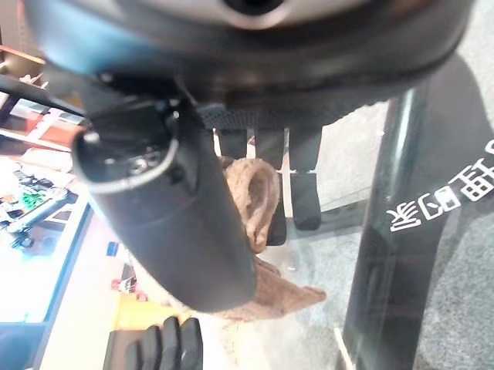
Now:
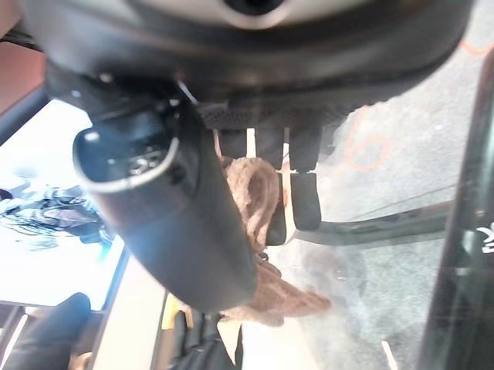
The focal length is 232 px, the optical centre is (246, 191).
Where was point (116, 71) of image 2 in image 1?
on the gripper
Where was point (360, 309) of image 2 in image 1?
hidden
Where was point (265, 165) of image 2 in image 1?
moved
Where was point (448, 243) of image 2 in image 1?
[365, 226]
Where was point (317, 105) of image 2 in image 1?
on the gripper
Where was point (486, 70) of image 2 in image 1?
hidden
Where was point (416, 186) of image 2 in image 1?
[355, 182]
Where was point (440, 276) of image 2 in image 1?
[359, 254]
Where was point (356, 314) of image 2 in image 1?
hidden
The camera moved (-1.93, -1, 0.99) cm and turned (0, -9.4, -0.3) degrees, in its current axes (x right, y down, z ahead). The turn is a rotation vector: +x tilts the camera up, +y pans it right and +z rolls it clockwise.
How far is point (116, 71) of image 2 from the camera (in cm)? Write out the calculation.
In image 1: it moves with the camera, so can't triangulate
Depth by eye: about 5.0 cm
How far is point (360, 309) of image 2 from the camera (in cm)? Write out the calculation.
In image 1: hidden, so can't triangulate
Depth by eye: about 67.1 cm
